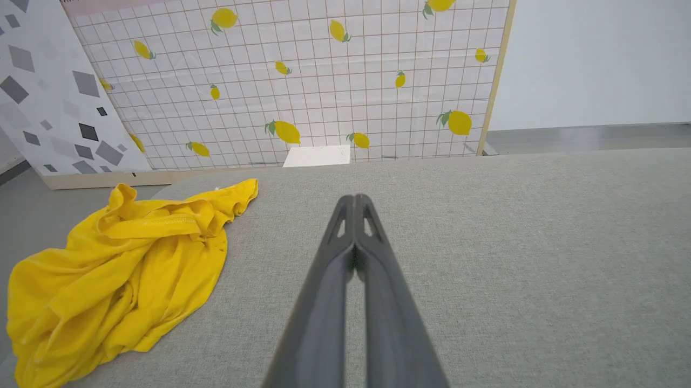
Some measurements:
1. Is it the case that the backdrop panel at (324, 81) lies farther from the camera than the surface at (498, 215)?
Yes
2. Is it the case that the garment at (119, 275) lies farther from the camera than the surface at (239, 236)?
No
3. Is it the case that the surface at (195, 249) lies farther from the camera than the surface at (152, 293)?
Yes
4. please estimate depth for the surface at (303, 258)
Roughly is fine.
28 cm or so.
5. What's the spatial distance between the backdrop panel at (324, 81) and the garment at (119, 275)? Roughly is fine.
Roughly 75 cm.
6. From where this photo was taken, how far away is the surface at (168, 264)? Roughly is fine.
I'd estimate 24 cm.
